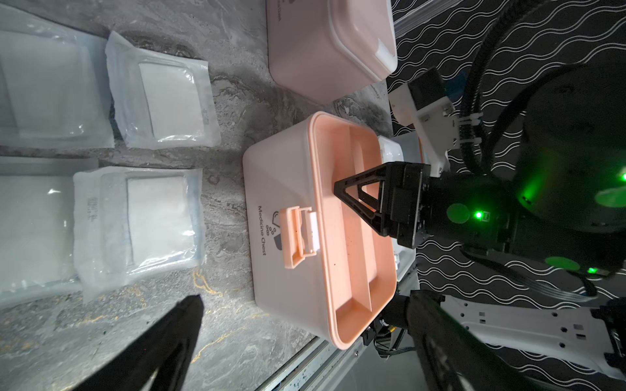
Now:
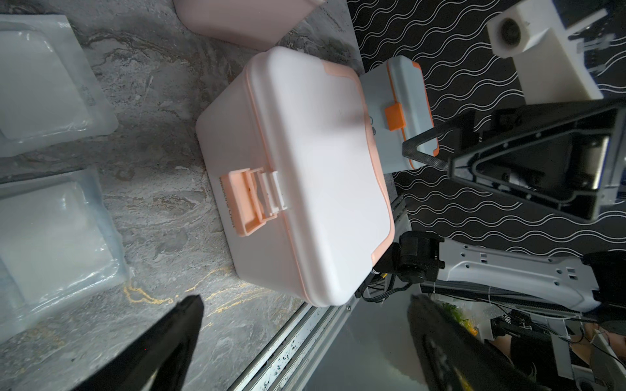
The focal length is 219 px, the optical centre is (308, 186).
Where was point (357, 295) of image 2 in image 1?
[365, 342]
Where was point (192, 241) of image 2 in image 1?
[246, 247]
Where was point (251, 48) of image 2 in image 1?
[313, 101]
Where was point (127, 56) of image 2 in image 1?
[233, 93]
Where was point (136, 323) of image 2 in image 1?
hidden
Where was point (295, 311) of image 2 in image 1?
[309, 341]
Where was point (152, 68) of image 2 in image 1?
[246, 104]
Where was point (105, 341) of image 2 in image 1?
hidden
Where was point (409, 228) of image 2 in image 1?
[418, 287]
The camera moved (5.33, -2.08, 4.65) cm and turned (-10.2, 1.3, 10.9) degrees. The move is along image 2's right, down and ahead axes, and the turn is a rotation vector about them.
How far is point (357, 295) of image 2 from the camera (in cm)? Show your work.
Match in image 1: (365, 342)
Lens distortion: small, but non-square pixels can throw off triangulation
Depth by eye ≈ 45.0 cm
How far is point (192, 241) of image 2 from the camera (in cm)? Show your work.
Match in image 1: (246, 247)
Lens distortion: small
With the camera's turn undone = (246, 247) rotated by (10.2, -1.3, -10.9) degrees = (252, 218)
Disparity in x = 252 - 192 = 60 px
Pixels from centre = 252 - 308 = -56 px
Depth = (focal length · move right - pixels from centre · move ahead) / disparity = (219 · 5.33 - (-56) · 4.65) / 60 = (1167.27 - (-260.4)) / 60 = 1427.67 / 60 = 23.8 cm
